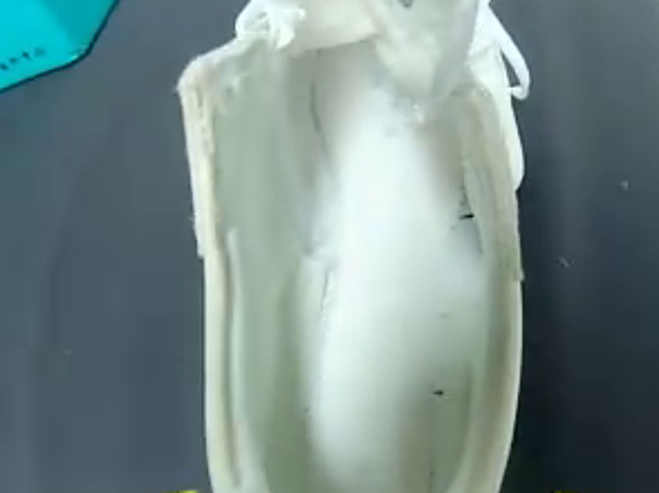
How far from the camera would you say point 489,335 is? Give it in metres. 0.104
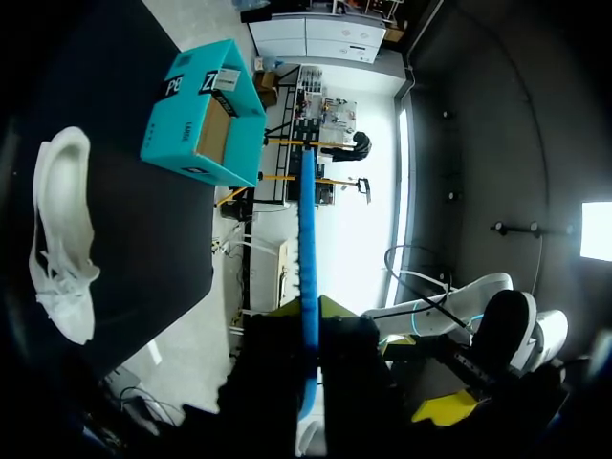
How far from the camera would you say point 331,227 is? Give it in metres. 3.157
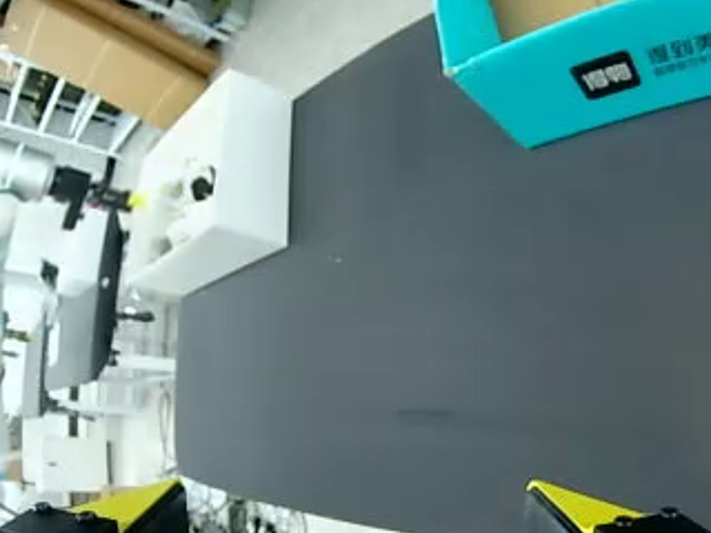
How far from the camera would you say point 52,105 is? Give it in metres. 3.921
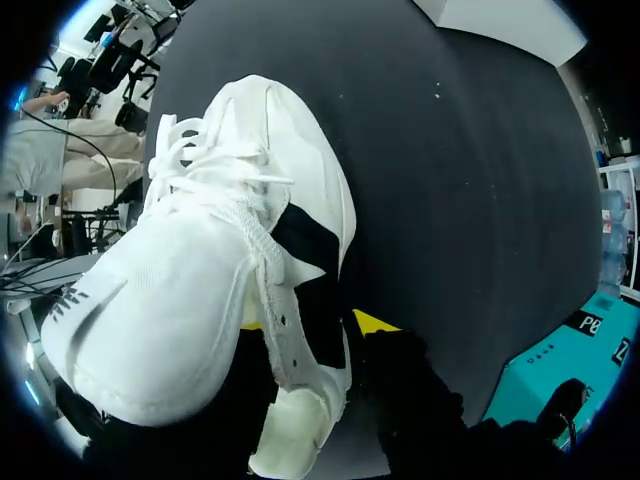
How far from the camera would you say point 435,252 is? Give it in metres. 0.152
